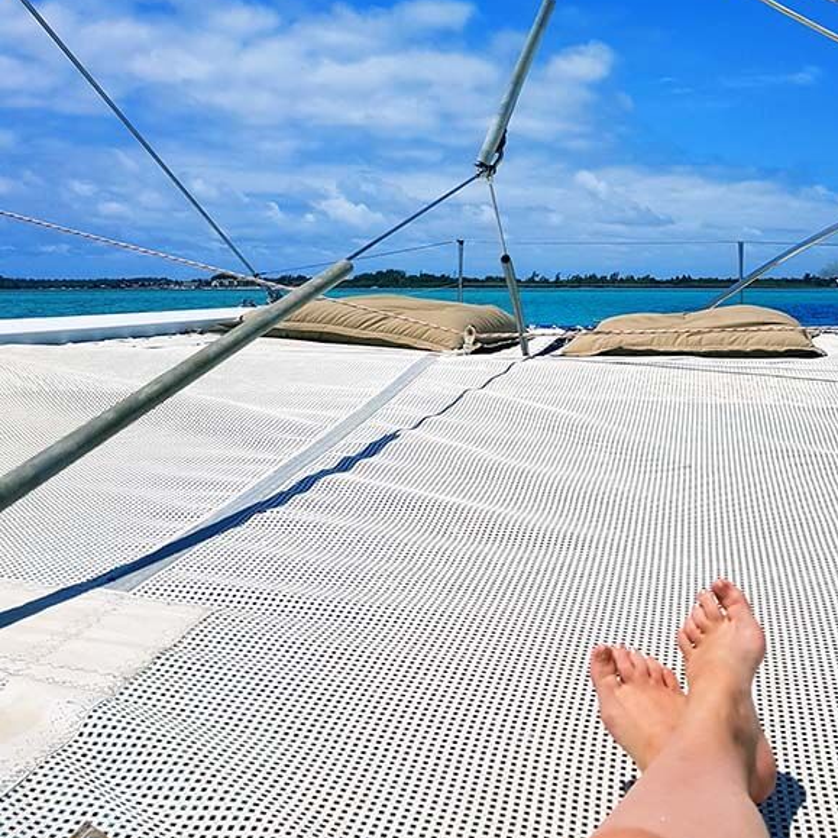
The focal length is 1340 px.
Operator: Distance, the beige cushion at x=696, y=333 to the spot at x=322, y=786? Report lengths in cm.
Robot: About 303.8 centimeters.
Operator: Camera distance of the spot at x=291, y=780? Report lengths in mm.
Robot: Maybe 1496 millimeters.
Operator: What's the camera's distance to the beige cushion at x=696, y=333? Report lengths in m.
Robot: Maybe 4.389 meters.
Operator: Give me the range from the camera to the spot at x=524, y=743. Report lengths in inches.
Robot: It's roughly 62.1 inches from the lens.
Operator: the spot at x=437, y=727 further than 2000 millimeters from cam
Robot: Nope
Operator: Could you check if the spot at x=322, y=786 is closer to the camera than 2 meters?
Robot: Yep
